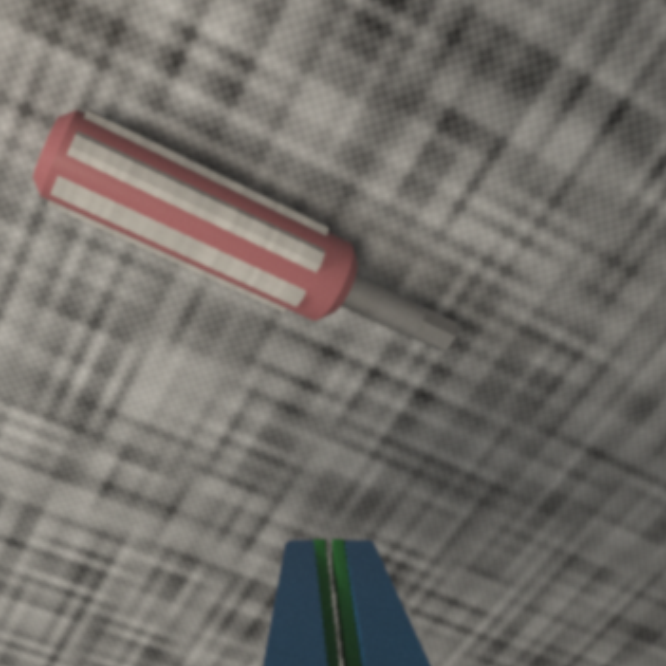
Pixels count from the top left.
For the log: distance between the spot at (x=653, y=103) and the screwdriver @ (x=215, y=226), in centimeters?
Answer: 10.4 cm
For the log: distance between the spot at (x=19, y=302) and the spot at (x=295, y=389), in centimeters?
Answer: 7.4 cm
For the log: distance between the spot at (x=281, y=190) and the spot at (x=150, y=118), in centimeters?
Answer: 3.4 cm
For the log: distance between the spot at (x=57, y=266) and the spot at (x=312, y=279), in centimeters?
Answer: 6.4 cm
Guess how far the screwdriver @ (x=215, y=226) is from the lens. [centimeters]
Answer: 18.7 cm
